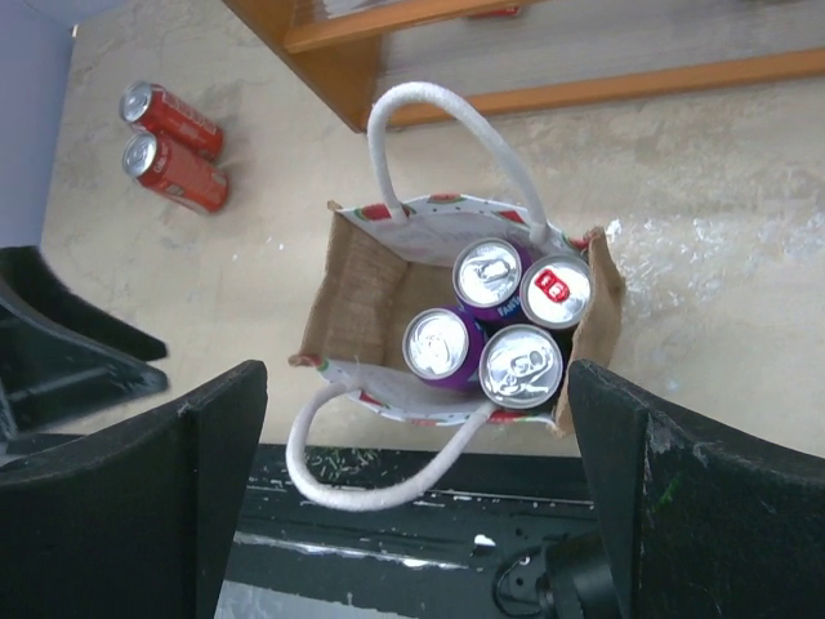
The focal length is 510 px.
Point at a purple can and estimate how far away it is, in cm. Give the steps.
Location: (445, 341)
Opposite edges: (437, 386), (449, 307)
Size in pixels = sqrt((449 - 437)**2 + (386 - 307)**2) = 80 px
True size ~ 6.0 cm
Depth = focal length * true size / size in pixels = 510 * 6.0 / 80 = 38.2 cm
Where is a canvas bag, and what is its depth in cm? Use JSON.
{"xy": [393, 250], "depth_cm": 48.6}
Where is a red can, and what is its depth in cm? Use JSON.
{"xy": [150, 108], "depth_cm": 57.4}
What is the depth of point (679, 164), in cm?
45.0
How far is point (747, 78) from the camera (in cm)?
42.2
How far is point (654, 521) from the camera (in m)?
0.095
